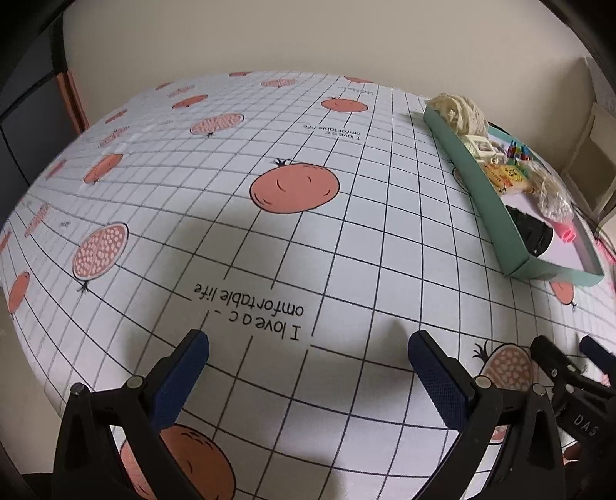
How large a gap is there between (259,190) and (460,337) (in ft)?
0.570

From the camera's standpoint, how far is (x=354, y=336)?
0.382 ft

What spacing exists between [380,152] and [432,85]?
421 millimetres

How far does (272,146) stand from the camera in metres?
0.212

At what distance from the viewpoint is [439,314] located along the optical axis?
4.84 inches

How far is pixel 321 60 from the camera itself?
16.06 inches

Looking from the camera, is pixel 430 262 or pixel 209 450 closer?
pixel 209 450

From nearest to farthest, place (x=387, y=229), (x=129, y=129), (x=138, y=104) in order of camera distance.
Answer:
(x=387, y=229), (x=129, y=129), (x=138, y=104)

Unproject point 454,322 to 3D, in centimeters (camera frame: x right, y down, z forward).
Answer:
(9.0, 3.6, 12.0)

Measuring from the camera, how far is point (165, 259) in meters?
0.139

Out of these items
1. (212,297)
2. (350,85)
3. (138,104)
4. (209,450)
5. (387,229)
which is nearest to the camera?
(209,450)

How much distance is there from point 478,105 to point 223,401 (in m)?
0.711

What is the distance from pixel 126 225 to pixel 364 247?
0.191 metres

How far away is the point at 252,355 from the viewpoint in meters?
0.110

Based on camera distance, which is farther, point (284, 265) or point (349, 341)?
point (284, 265)

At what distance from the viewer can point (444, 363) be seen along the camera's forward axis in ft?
0.246

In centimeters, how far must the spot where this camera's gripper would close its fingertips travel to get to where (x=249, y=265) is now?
4.8

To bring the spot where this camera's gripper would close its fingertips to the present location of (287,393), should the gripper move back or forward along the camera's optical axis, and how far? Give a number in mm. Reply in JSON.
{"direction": "back", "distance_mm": 30}

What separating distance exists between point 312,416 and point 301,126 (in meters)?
0.271

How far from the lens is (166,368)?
0.234 ft

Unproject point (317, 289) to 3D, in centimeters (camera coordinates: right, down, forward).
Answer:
(0.6, 1.4, 13.1)

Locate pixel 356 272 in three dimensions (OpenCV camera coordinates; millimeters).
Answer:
(29, 5, 137)

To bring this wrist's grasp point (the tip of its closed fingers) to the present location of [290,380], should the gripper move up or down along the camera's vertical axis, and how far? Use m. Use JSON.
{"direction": "down", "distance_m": 0.021}

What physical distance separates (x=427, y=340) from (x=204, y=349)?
10.4 centimetres

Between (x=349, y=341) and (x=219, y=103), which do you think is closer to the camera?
(x=349, y=341)

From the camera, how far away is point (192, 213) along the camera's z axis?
16.1 centimetres

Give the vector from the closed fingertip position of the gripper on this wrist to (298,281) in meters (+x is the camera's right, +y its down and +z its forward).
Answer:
(-0.004, -0.025, 0.002)
